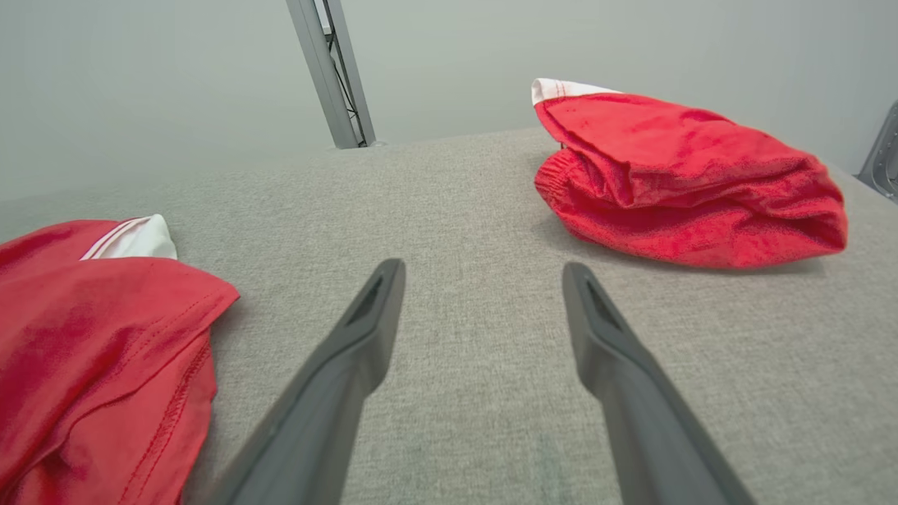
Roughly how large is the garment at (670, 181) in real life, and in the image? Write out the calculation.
Actual size ≈ 14.6 cm
Edge pixels: (549, 157), (846, 217)
Size in the image = √((846 − 549)² + (217 − 157)²) = 303 px
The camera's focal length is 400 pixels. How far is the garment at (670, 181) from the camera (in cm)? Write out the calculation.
Depth = focal length × actual size / size in the image = 400 × 14.6 / 303 = 19.3 cm
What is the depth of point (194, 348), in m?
0.17
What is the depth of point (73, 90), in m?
0.58
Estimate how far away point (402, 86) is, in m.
0.64
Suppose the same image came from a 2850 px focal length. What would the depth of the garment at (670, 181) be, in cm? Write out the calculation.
Depth = focal length × actual size / size in the image = 2850 × 14.6 / 303 = 137.3 cm
